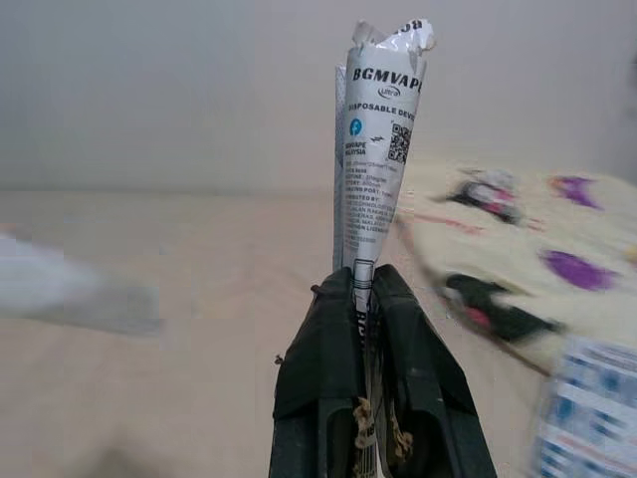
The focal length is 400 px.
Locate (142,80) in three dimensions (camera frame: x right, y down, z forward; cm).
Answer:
(-38.9, -33.9, 88.7)

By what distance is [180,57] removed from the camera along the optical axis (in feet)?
2.844

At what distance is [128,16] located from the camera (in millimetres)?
835

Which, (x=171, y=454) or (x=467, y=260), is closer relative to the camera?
(x=171, y=454)

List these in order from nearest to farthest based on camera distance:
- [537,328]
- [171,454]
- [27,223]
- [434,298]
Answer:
[171,454] → [537,328] → [434,298] → [27,223]

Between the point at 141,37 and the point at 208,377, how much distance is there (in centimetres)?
72.5

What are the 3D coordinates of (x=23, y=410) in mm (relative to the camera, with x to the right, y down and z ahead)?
(-337, 202, 459)

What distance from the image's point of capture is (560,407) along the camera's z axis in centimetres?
46.9

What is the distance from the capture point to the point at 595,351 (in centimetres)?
50.7

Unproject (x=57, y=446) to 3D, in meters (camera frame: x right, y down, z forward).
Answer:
(-0.276, 0.225, 0.424)

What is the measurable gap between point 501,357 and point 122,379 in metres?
0.515

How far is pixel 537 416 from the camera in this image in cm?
49.3

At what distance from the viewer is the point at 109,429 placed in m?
0.446

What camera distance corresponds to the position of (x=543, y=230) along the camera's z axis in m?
0.842

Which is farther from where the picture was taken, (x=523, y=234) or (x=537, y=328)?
(x=523, y=234)

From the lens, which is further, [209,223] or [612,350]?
[209,223]

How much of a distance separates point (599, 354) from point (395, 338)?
56.3 cm

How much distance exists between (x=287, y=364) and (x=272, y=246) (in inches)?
29.35

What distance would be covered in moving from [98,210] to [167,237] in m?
0.214

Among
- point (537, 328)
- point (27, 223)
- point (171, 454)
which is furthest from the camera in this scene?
point (27, 223)

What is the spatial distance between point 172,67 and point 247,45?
171 millimetres

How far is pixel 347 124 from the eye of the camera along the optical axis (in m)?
0.099

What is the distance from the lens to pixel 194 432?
452 mm
